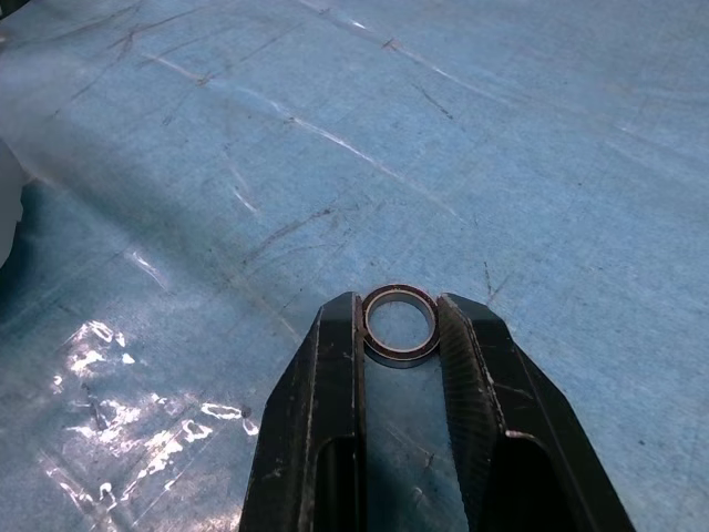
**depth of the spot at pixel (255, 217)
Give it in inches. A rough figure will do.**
5 inches

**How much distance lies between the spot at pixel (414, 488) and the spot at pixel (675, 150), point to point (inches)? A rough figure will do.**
6 inches

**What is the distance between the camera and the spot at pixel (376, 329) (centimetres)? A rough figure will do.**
11 centimetres

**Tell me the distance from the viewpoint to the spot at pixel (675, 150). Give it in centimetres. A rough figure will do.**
15 centimetres

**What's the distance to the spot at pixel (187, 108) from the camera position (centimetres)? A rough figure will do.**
15 centimetres

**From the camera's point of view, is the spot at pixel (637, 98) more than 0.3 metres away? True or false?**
false

